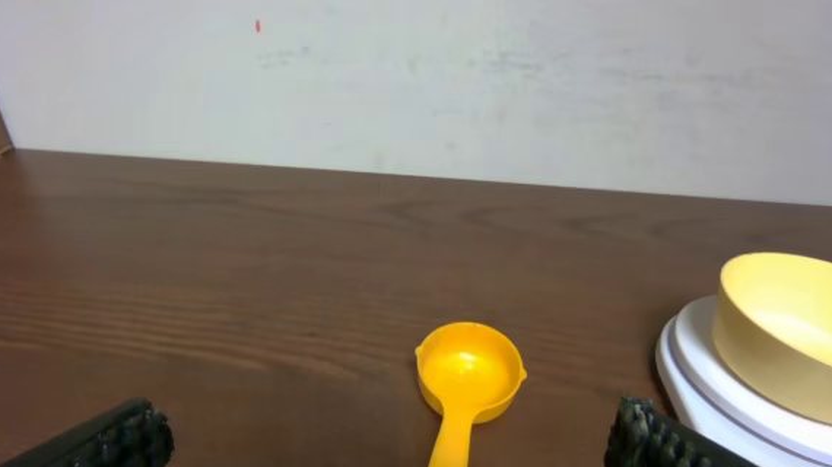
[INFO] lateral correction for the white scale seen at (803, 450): right
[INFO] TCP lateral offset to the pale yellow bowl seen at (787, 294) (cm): 26.3 right
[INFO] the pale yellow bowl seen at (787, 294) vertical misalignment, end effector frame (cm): 8.4 down
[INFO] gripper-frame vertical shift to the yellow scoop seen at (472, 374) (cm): 13.0 down
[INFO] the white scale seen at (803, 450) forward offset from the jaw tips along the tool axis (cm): 11.0
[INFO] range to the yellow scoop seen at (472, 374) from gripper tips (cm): 22.6
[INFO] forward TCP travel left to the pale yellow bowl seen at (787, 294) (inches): 7.9
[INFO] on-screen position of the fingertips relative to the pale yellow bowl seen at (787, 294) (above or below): below
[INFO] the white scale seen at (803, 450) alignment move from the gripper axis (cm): 21.9 right and 12.7 down
